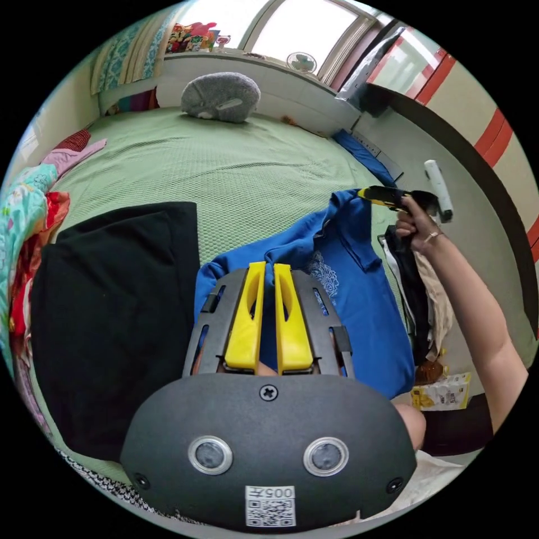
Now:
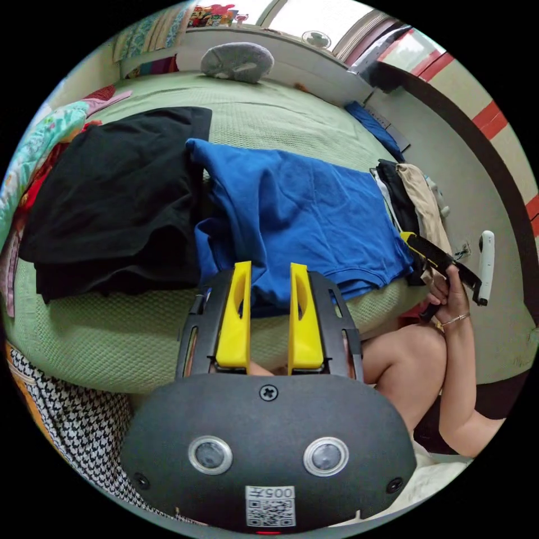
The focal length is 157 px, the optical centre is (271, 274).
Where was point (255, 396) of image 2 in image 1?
on the gripper
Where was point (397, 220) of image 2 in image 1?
[407, 301]
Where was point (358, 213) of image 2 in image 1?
[372, 322]
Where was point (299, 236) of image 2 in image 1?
hidden
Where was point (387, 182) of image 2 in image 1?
[397, 256]
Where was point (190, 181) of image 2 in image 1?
hidden
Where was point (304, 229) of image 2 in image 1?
hidden
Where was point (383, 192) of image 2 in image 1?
[393, 269]
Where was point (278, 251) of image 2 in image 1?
hidden
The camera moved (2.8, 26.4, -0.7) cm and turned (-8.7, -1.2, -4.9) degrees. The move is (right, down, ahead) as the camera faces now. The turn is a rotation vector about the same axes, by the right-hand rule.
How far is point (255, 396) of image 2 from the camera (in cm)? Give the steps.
Match in image 1: it moves with the camera, so can't triangulate
Depth ≈ 4.7 cm
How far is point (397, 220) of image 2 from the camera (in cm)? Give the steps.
Match in image 1: (407, 301)
Lens distortion: too large to triangulate
Depth ≈ 43.3 cm
